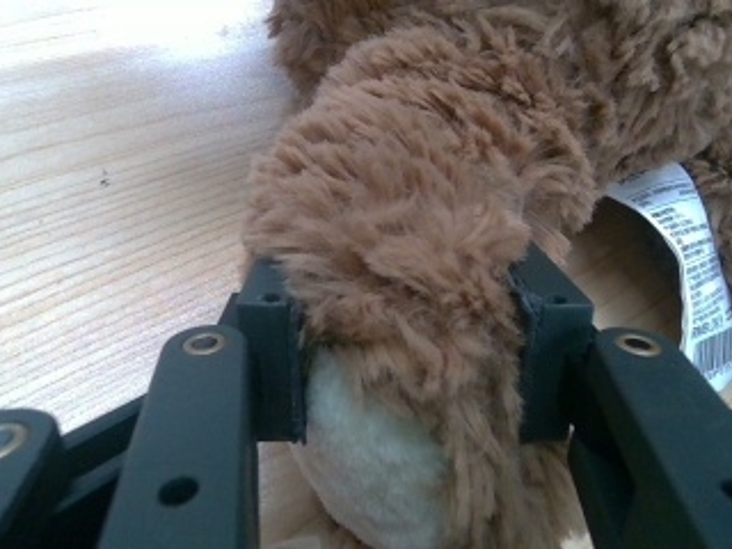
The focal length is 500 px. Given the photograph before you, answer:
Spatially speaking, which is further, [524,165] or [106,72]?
[106,72]

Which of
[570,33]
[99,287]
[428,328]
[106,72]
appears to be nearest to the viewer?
[428,328]

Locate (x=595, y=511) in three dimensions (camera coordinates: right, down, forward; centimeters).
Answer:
(3.0, 3.1, 6.5)

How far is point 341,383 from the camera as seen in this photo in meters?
0.076

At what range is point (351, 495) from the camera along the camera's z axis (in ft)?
0.254

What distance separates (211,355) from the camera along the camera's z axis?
0.070 m

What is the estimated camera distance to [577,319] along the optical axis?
0.244 feet

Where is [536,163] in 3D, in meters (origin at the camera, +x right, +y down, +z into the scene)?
(0.032, -0.021, 0.094)

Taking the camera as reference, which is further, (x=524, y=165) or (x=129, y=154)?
(x=129, y=154)

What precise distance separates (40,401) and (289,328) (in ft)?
0.251

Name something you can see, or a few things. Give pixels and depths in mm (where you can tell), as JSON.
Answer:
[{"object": "furry leg", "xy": [415, 207], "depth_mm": 83}, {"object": "white label", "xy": [689, 264]}]

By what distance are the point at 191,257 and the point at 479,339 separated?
0.091m

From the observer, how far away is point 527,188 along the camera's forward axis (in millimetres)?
92

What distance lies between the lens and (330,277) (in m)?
0.081

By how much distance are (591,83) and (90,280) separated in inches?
5.04

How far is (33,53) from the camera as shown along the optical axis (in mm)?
166

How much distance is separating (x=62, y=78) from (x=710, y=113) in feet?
0.610

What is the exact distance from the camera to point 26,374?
11.5 centimetres
